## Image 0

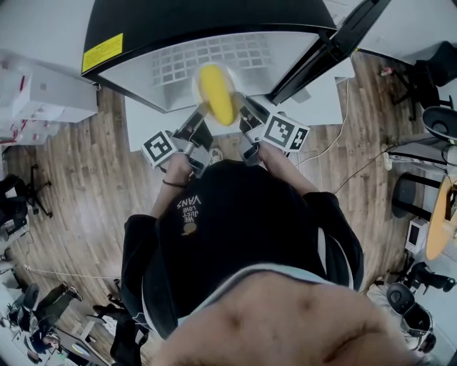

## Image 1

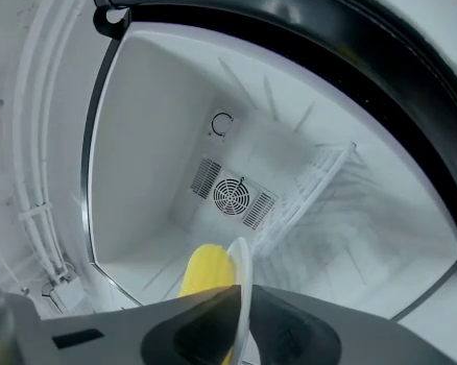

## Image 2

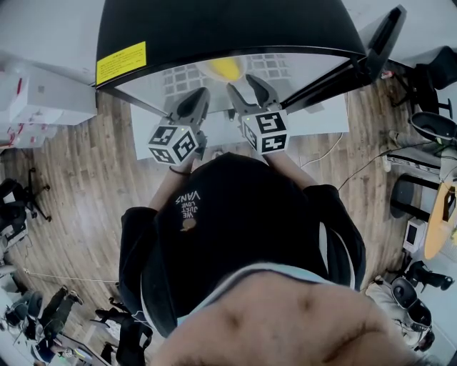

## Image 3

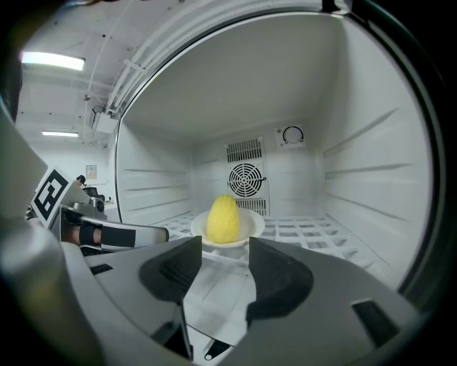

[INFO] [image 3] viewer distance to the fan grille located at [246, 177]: 0.254 m.
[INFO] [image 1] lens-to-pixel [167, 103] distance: 0.221 m.
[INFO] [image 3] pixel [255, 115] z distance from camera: 0.206 m.
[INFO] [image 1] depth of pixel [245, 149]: 0.315 m.
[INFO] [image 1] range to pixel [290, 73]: 0.087 m.
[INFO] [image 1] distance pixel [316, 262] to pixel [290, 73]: 0.360 m.
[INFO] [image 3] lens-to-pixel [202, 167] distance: 0.314 m.
